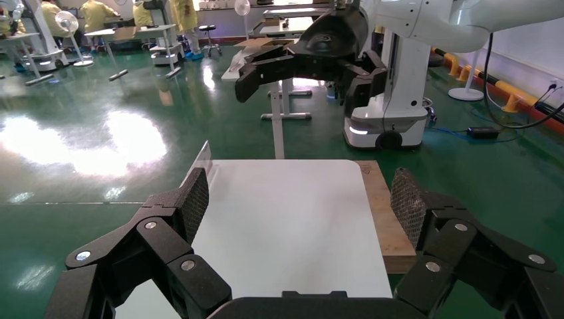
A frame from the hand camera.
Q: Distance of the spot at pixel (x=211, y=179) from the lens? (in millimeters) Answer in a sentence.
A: The spot at pixel (x=211, y=179) sits 885 mm from the camera.
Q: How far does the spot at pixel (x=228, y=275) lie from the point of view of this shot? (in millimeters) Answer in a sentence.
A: Seen from the camera, the spot at pixel (x=228, y=275) lies at a depth of 607 mm.
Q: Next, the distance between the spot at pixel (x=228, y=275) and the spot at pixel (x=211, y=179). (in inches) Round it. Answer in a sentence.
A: The spot at pixel (x=211, y=179) lies at a distance from the spot at pixel (x=228, y=275) of about 14 in.
